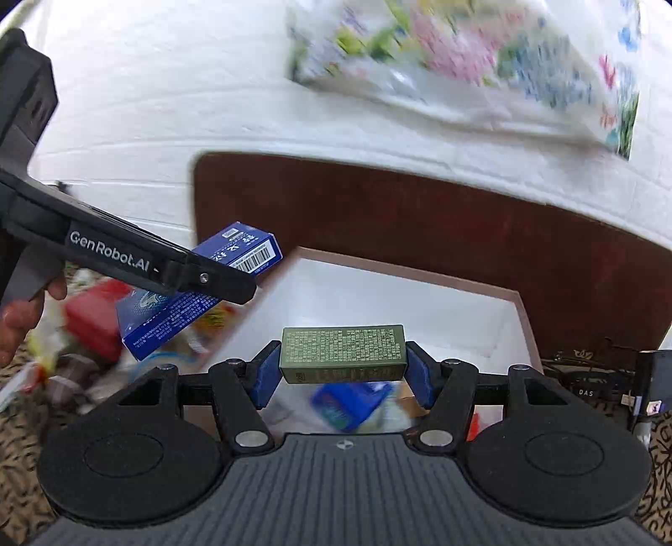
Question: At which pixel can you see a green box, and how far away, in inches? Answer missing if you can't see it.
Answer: (343, 354), 4 inches

